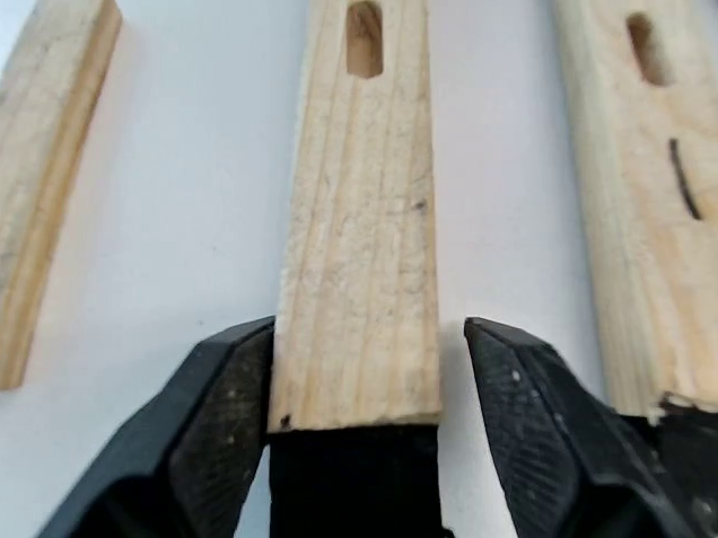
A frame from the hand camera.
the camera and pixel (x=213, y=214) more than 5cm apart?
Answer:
Yes.
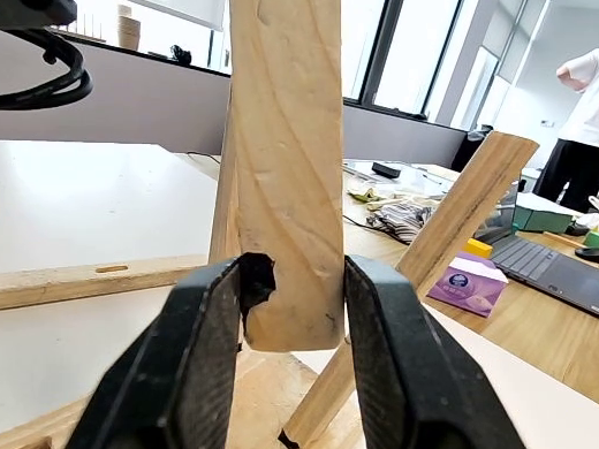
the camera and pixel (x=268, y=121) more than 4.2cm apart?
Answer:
Yes.
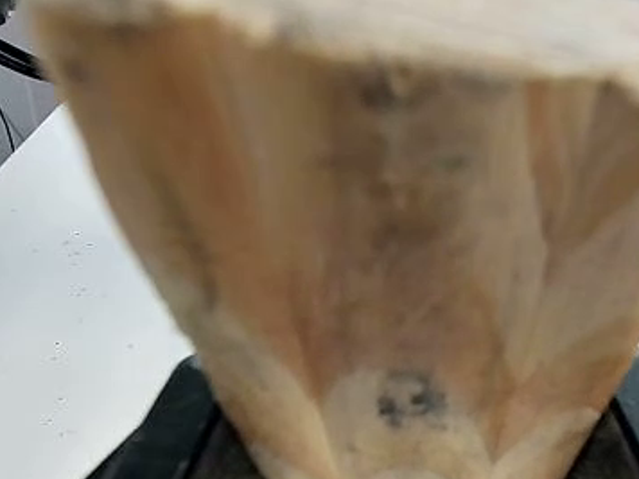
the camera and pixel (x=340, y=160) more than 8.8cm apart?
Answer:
No.
